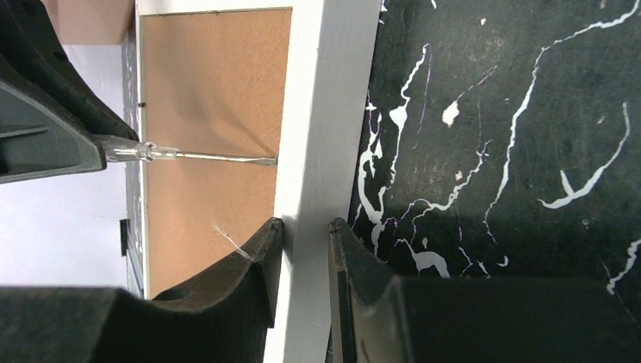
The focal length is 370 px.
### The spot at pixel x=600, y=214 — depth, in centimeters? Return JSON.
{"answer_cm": 8.1}

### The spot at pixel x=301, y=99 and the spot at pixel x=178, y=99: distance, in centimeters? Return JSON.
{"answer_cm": 20.0}

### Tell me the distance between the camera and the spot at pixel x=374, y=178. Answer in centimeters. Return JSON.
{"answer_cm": 14.1}

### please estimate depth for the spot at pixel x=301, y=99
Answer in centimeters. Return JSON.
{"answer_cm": 13.5}

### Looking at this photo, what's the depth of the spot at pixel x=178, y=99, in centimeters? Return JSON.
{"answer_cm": 30.0}

